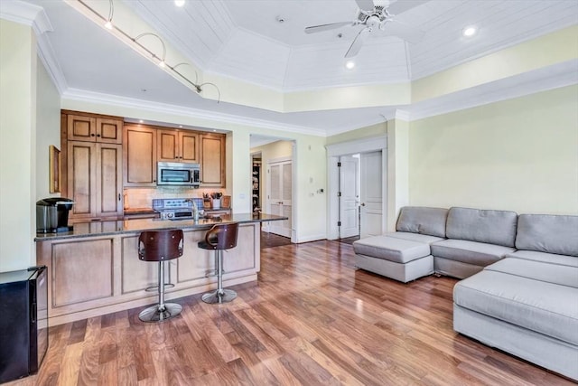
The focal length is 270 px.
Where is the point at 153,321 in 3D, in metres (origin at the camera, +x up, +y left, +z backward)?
(-1.27, 1.35, -2.68)

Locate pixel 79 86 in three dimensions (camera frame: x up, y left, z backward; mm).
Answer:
(1446, 2836, -3660)

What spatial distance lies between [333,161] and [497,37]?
3722 millimetres

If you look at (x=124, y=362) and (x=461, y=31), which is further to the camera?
(x=461, y=31)

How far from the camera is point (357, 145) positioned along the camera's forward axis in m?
5.78

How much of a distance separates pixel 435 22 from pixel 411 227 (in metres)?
3.05

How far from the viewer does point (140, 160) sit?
4.60 m

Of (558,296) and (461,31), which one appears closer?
(558,296)

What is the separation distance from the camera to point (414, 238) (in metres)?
4.23

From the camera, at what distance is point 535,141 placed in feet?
11.9

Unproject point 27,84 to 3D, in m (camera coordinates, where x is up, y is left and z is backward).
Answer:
(0.85, 2.04, -2.11)

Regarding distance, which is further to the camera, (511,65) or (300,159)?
(300,159)

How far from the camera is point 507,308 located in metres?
2.05

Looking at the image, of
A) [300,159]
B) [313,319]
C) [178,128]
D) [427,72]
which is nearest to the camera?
[313,319]

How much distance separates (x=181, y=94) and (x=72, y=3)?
1892 millimetres

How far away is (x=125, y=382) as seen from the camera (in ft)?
6.04

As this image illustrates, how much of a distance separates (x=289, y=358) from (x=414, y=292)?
6.63 feet

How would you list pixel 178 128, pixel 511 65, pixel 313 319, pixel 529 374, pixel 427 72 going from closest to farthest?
pixel 529 374 < pixel 313 319 < pixel 511 65 < pixel 427 72 < pixel 178 128

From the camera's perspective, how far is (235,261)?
366 cm

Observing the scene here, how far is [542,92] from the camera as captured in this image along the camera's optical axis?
355cm

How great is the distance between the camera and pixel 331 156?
6508 millimetres

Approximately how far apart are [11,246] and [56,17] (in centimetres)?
185

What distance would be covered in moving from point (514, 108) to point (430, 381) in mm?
3864
